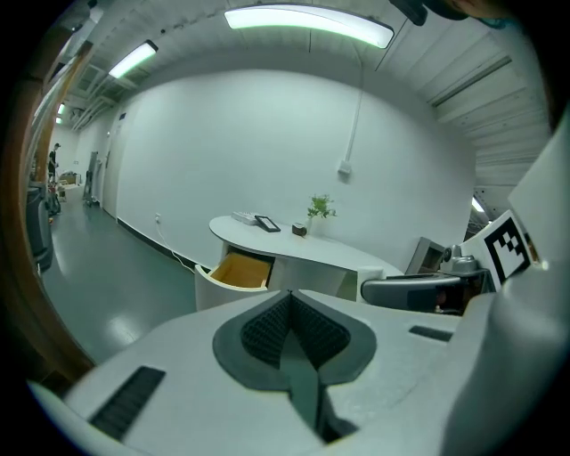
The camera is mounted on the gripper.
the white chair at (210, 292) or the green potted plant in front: the white chair
